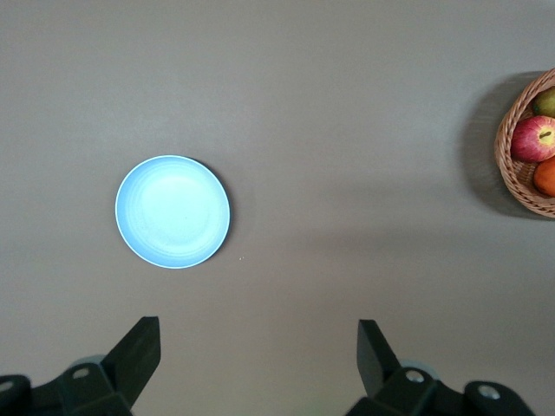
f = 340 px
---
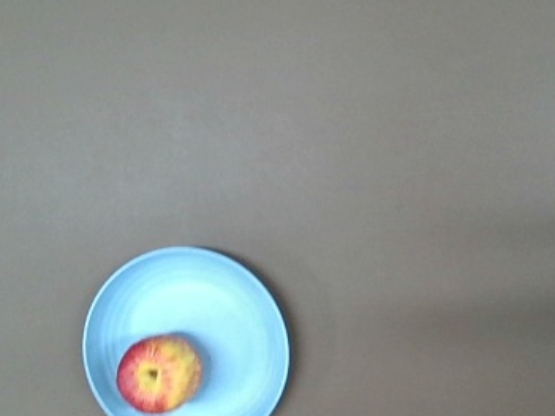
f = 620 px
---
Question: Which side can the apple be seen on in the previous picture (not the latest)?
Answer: right

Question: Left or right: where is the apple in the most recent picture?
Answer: left

